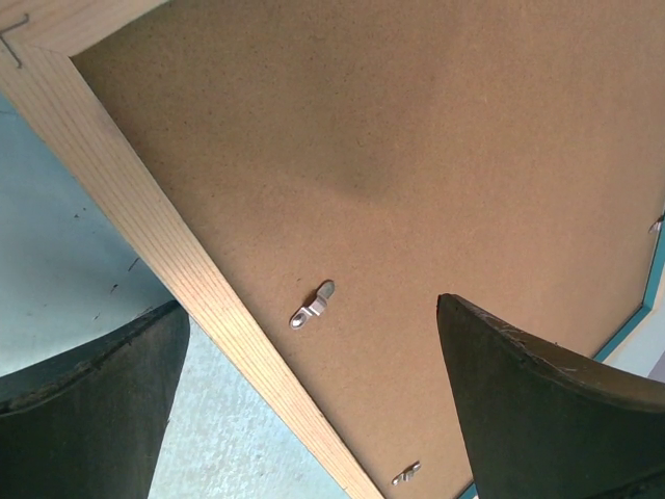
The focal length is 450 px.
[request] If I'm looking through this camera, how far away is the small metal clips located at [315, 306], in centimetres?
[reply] Approximately 18cm
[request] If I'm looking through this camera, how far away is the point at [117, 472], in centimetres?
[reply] Approximately 10cm
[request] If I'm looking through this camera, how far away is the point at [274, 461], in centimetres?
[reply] Approximately 22cm
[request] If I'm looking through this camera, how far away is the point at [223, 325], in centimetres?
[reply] Approximately 15cm
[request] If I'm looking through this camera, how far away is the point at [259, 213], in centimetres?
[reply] Approximately 15cm
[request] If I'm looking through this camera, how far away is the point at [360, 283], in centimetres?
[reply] Approximately 19cm
